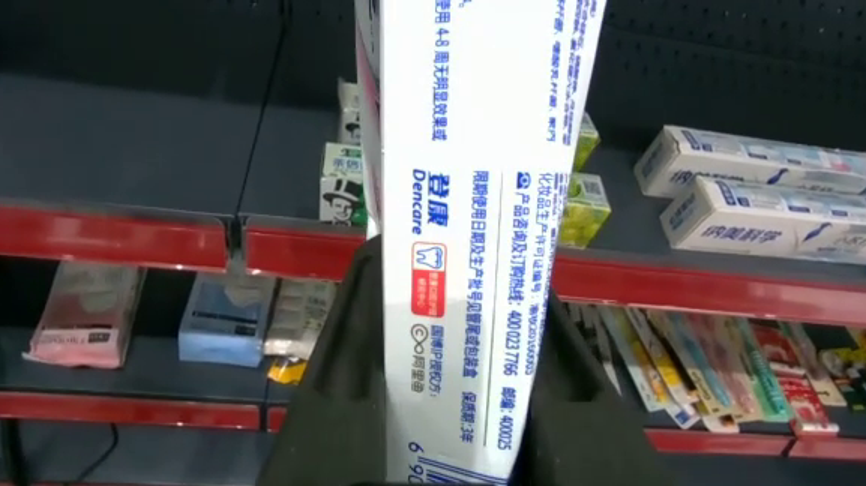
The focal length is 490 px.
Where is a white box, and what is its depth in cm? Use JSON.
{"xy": [740, 218], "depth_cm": 39.2}
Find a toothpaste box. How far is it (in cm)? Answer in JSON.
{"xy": [80, 338], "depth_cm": 69.1}
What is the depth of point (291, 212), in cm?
38.3
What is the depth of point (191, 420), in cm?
72.6
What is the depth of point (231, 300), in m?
0.750
